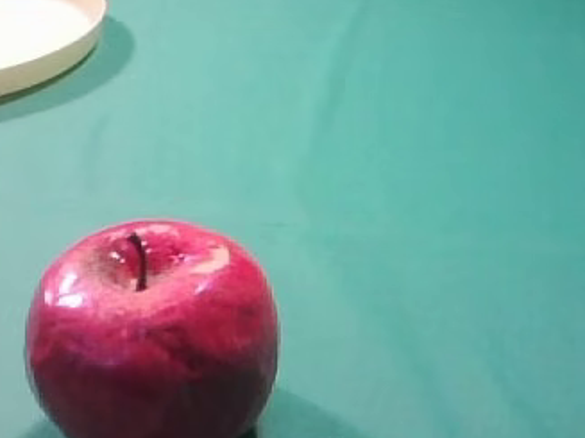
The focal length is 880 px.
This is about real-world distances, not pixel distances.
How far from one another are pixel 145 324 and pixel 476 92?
1.036ft

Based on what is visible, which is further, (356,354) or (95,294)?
(356,354)

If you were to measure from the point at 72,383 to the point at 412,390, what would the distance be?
125 mm

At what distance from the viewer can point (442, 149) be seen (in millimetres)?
460

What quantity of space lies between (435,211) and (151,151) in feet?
0.51

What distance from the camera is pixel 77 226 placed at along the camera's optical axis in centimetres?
41.6

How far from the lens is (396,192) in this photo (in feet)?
1.40

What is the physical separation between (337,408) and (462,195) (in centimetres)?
15.1

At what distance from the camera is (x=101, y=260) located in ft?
0.91

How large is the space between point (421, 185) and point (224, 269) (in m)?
0.18

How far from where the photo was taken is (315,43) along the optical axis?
573 mm

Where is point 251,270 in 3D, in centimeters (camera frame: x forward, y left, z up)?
(27.8, 1.3, -1.6)

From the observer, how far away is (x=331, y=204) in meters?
0.42

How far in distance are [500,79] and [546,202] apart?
0.13 m

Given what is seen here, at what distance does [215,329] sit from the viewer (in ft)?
0.85

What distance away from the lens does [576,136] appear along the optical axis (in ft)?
1.52

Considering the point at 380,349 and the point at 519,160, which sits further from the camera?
the point at 519,160

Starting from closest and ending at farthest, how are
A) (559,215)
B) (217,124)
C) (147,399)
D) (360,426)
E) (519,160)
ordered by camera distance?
(147,399) → (360,426) → (559,215) → (519,160) → (217,124)

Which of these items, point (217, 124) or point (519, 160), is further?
point (217, 124)

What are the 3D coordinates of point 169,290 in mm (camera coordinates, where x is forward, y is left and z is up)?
(262, 36, -21)

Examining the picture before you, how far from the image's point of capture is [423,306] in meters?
0.36

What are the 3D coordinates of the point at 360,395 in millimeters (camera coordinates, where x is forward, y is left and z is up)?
(318, -25, -65)

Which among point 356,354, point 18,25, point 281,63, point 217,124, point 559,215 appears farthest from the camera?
point 18,25
